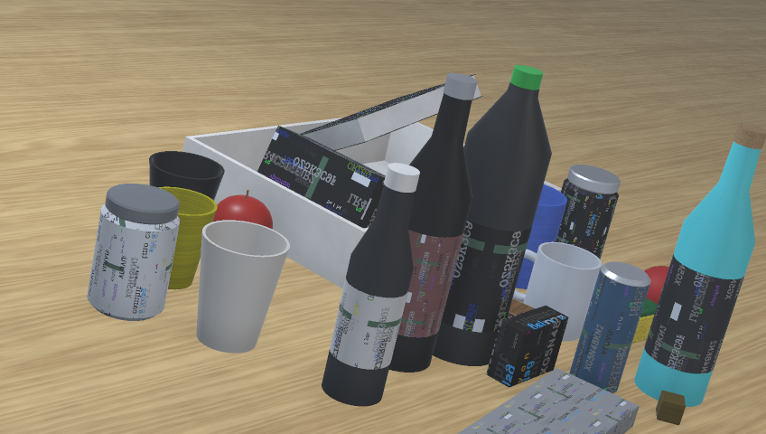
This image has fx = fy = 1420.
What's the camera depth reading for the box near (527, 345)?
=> 1.4 m
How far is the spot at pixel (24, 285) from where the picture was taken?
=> 1.4 m
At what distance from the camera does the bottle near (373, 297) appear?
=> 1.3 m
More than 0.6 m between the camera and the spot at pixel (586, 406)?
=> yes
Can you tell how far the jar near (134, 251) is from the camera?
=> 1.4 m
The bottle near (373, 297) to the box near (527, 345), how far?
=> 0.2 m
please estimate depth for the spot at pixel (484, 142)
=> 1.4 m
